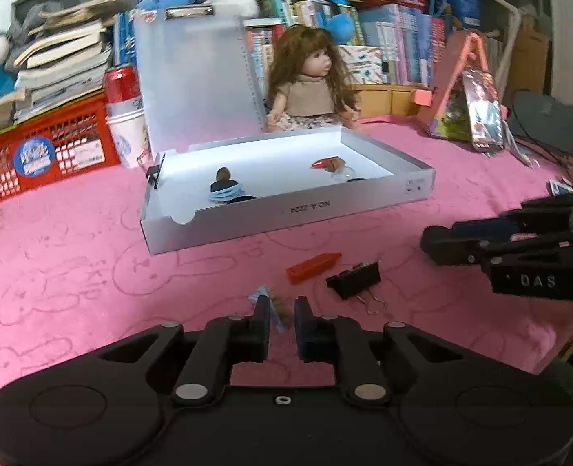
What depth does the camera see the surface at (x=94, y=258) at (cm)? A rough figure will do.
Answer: roughly 25 cm
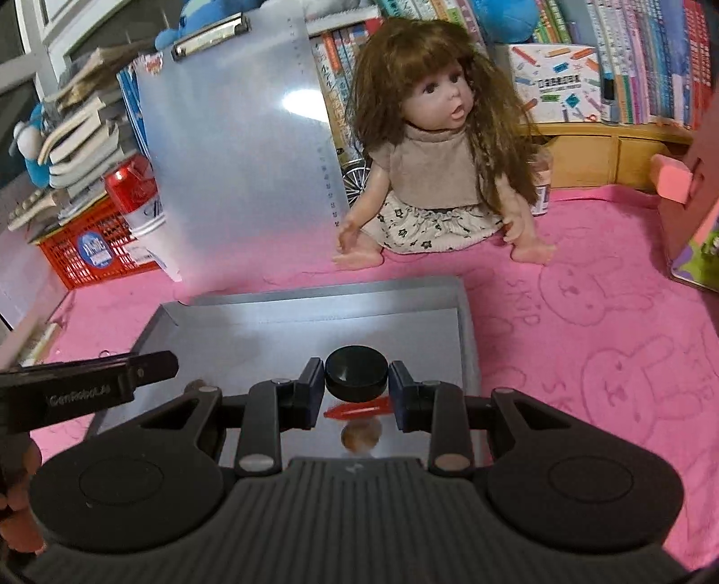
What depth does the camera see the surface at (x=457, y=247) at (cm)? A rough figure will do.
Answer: roughly 32 cm
